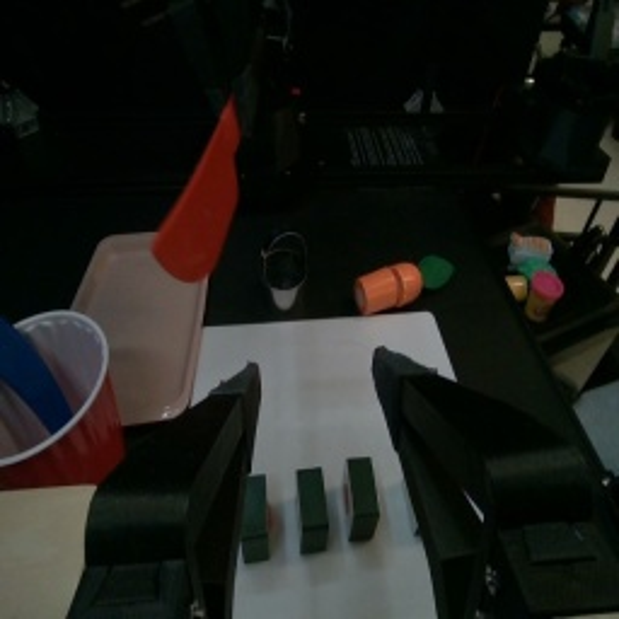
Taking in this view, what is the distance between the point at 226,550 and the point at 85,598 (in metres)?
0.04

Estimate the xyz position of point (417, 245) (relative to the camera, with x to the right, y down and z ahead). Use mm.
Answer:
(132, -66, 458)

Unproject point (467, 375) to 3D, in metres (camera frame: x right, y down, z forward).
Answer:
(0.151, 0.042, 0.354)

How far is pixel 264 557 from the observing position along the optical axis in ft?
0.84

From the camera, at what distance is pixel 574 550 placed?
2.76 inches

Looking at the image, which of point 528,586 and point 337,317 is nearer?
point 528,586

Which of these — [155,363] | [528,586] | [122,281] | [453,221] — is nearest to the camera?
[528,586]

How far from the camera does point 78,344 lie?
265 mm

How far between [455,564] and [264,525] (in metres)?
0.17

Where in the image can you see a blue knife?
(20, 378)

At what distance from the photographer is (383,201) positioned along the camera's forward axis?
20.01 inches

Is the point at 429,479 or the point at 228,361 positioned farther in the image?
the point at 228,361

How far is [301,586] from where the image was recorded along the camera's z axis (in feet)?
0.83

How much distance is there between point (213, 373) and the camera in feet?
1.13

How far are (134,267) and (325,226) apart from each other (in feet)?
0.75

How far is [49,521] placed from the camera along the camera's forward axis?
17.7cm

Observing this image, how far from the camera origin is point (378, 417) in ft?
1.07

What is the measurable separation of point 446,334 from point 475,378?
0.04 m
